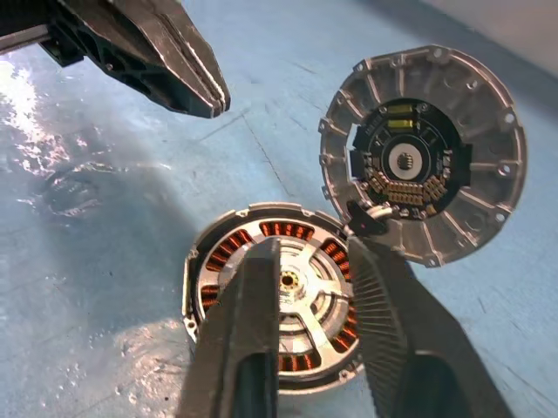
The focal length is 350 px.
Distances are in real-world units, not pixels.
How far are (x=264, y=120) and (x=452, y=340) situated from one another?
0.241 metres

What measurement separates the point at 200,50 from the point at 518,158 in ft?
0.356

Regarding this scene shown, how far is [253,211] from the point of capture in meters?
0.178

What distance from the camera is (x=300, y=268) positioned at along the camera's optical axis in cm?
16.6

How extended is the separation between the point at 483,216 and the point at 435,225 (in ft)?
0.068

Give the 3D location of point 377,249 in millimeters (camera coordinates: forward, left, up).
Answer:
(89, -27, -10)

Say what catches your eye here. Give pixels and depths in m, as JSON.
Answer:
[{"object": "thin silver spoked rotor", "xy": [293, 292], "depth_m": 0.158}]

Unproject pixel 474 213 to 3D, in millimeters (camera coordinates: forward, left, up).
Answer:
(126, -74, -1)

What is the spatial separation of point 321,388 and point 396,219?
3.13 inches

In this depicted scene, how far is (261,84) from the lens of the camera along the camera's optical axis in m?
0.318

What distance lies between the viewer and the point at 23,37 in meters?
0.116

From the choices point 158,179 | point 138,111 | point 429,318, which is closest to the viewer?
point 429,318

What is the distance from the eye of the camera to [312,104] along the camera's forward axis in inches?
12.13

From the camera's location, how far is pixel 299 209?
0.184 metres

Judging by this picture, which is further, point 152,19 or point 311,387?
point 311,387

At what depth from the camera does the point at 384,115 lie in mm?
147

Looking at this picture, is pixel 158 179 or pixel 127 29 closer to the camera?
pixel 127 29

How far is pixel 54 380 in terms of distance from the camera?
0.464 ft
